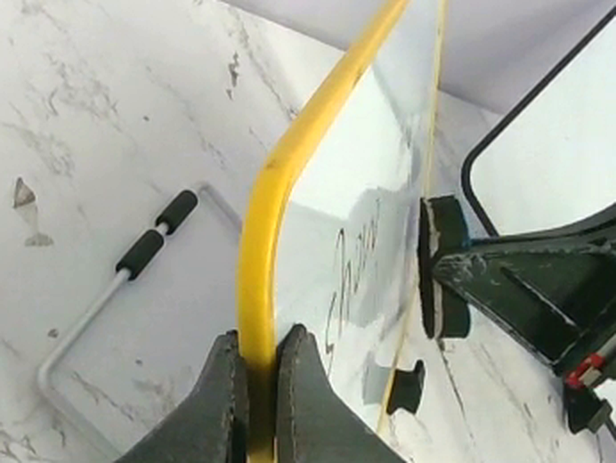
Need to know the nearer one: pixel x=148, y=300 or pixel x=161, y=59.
pixel x=148, y=300
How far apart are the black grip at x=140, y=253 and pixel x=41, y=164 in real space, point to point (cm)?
5.5 centimeters
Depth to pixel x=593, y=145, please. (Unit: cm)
61.3 centimeters
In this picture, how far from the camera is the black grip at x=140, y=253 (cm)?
30.3 centimeters
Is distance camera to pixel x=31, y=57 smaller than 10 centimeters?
no
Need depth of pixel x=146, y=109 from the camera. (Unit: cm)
35.4 centimeters
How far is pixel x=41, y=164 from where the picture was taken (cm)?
28.5 centimeters
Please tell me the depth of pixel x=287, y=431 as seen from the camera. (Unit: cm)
9.1 centimeters
